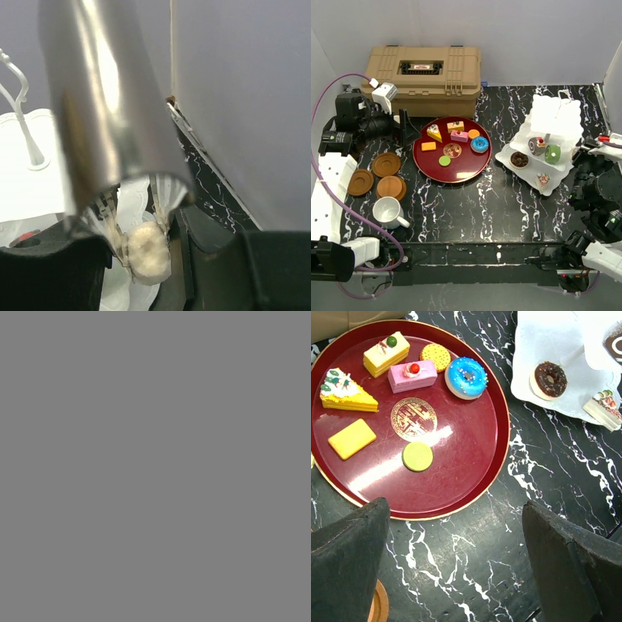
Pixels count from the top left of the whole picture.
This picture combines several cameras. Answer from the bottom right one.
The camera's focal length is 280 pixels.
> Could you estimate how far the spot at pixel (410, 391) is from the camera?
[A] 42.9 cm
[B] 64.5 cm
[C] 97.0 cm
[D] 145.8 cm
A
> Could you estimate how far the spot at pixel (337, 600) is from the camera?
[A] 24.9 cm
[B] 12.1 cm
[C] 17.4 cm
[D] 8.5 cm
D
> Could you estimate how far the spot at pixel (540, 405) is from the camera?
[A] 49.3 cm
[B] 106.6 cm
A
